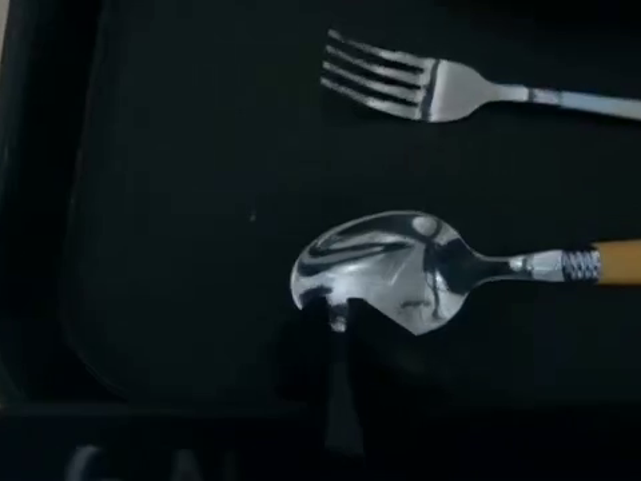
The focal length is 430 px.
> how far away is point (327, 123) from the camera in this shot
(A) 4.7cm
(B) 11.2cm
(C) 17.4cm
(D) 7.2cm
C
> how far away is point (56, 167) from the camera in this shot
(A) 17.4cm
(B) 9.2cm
A
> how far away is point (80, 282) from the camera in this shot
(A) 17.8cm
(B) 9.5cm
A
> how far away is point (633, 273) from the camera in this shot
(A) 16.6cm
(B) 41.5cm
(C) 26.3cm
A
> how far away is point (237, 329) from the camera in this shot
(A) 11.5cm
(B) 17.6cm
B
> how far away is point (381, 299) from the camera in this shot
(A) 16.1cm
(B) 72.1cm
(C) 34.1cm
A
